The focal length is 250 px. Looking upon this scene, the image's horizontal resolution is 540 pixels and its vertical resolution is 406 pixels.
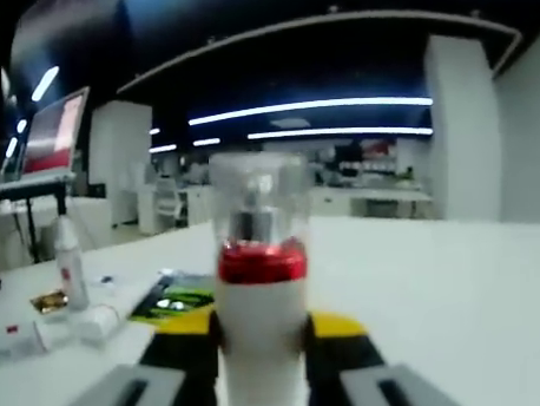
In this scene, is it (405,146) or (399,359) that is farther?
(405,146)

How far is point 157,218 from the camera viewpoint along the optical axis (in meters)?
3.40

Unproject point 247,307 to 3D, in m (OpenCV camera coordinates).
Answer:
(-0.009, 0.041, 0.091)

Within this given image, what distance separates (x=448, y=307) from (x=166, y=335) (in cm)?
33.2

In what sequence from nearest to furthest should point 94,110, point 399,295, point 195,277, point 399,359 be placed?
point 399,359 < point 399,295 < point 195,277 < point 94,110

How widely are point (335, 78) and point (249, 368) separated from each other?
433.3 centimetres

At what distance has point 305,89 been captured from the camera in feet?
13.73

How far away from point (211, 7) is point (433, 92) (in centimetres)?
271.9

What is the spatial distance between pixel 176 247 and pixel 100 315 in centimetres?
37.3

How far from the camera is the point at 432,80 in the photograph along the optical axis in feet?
7.28

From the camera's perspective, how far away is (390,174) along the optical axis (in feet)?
15.13

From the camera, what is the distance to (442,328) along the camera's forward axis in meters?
0.20

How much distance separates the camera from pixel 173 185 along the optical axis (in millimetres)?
3264

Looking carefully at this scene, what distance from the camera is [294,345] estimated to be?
96mm

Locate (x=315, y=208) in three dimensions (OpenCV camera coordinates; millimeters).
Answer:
(438, 51, 2355)

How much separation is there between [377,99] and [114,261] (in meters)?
4.66

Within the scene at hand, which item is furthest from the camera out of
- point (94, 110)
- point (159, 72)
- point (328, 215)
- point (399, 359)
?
point (94, 110)

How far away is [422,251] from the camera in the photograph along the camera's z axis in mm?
481

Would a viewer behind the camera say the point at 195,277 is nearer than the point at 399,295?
No

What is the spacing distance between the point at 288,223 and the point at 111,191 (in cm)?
482.1

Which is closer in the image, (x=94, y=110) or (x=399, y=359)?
(x=399, y=359)

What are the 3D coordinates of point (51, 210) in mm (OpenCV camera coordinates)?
(-1600, 56, 1280)

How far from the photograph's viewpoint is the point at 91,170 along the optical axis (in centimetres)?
381.1
